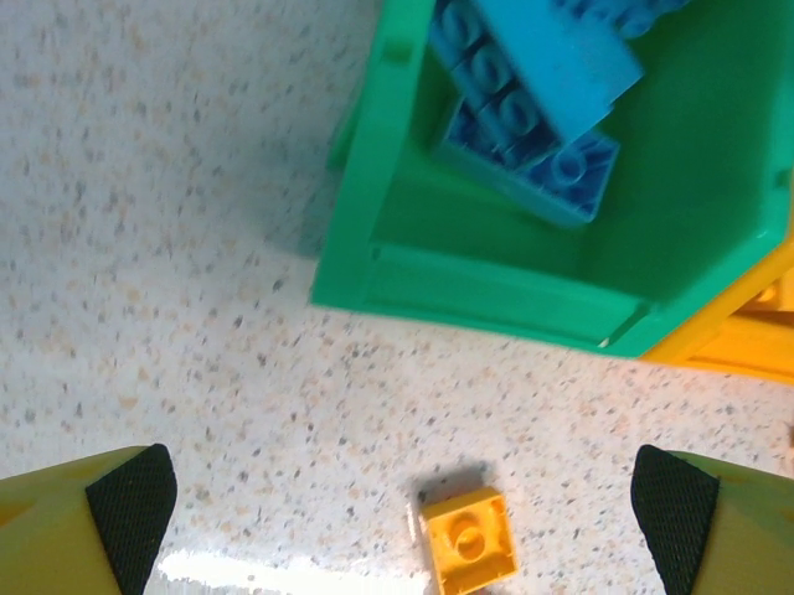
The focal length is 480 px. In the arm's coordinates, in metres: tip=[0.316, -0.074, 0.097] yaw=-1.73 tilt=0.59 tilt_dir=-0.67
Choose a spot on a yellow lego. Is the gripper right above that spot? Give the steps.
Yellow lego: pixel (473, 548)
Going straight down, the gripper lands at: (330, 399)
Error right in the image ≈ 0.053 m
Error up in the image ≈ -0.057 m
Image right, in the arm's axes = (cos(yaw), sin(yaw)) = (cos(-1.73), sin(-1.73)) = (-0.159, -0.987)
Image up, in the arm's axes = (-sin(yaw), cos(yaw)) = (0.987, -0.159)
Move = error right * image right + error up * image up = 0.053 * (-0.159, -0.987) + (-0.057) * (0.987, -0.159) = (-0.065, -0.043) m
Target = tip + move = (0.316, -0.074) + (-0.065, -0.043) = (0.251, -0.117) m
Distance to move = sqrt((-0.065)^2 + (-0.043)^2) = 0.078 m
Lined up (within 0.02 m)? 0.078 >= 0.02, so no
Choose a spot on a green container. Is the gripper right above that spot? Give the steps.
Green container: pixel (723, 110)
Going straight down, the gripper lands at: (330, 399)
Error right in the image ≈ 0.109 m
Error up in the image ≈ 0.092 m
Image right, in the arm's axes = (cos(yaw), sin(yaw)) = (cos(-1.73), sin(-1.73)) = (-0.159, -0.987)
Image up, in the arm's axes = (-sin(yaw), cos(yaw)) = (0.987, -0.159)
Move = error right * image right + error up * image up = 0.109 * (-0.159, -0.987) + 0.092 * (0.987, -0.159) = (0.073, -0.122) m
Target = tip + move = (0.316, -0.074) + (0.073, -0.122) = (0.389, -0.196) m
Distance to move = sqrt(0.073^2 + (-0.122)^2) = 0.142 m
Lined up (within 0.02 m)? 0.142 >= 0.02, so no
